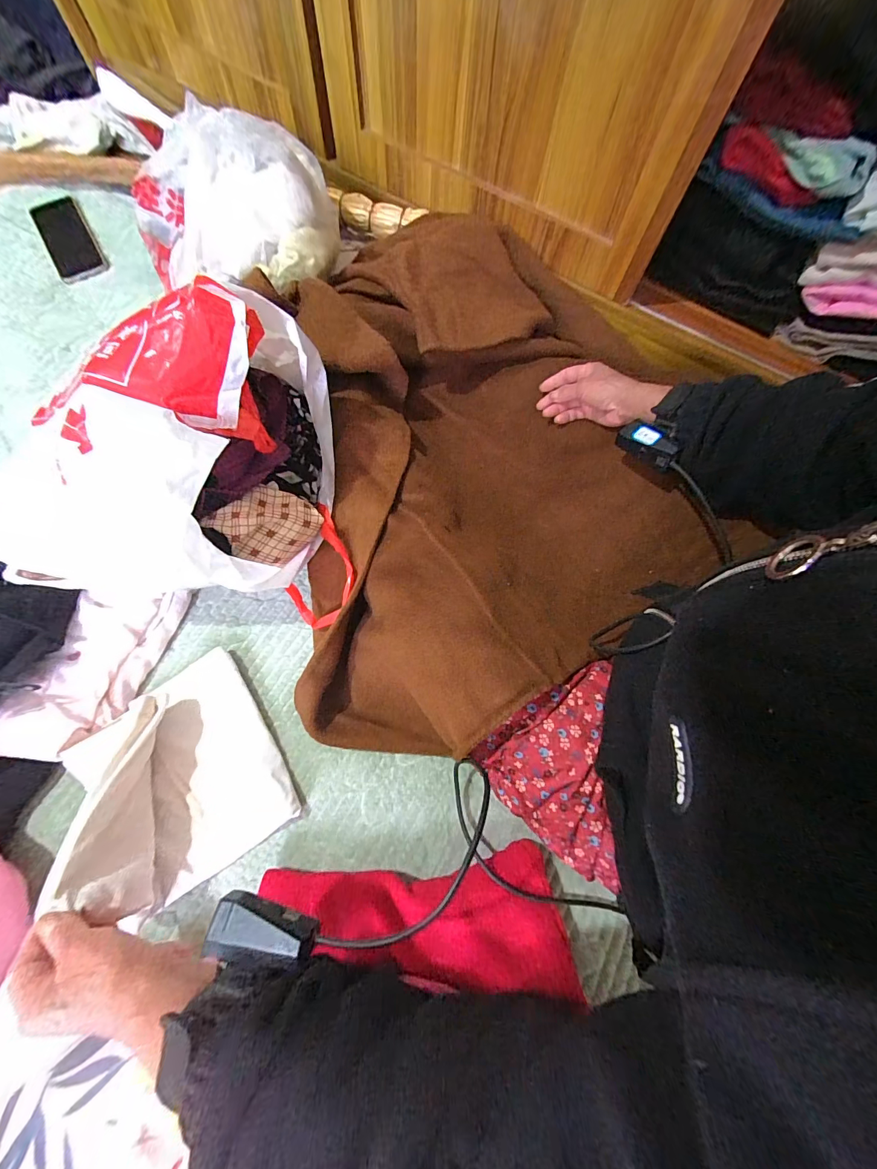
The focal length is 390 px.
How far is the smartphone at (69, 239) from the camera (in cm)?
64.0
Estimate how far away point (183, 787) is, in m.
0.329
